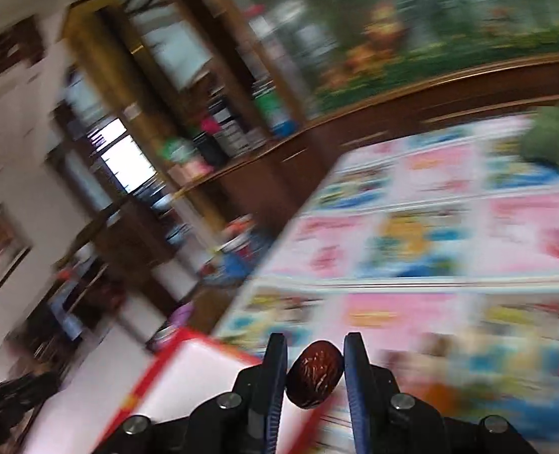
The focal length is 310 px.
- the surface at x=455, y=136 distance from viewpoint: 0.45 m
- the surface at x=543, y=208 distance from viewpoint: 0.25 m
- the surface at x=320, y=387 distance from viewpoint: 0.10 m
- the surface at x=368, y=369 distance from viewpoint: 0.09 m
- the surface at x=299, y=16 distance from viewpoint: 1.16 m
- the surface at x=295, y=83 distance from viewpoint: 1.42 m
